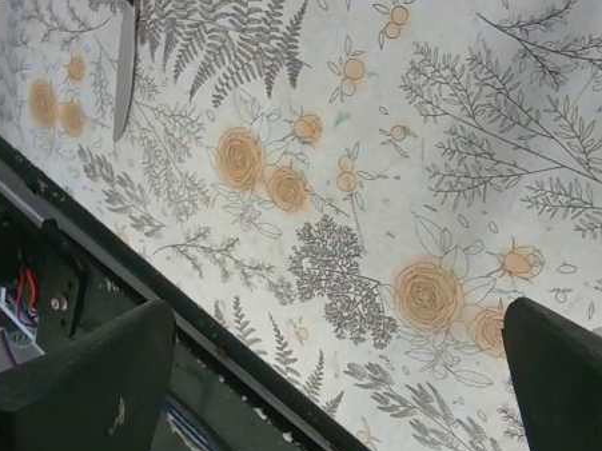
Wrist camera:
How far are the tips of the gripper jaws from the knife?
=> 331 mm
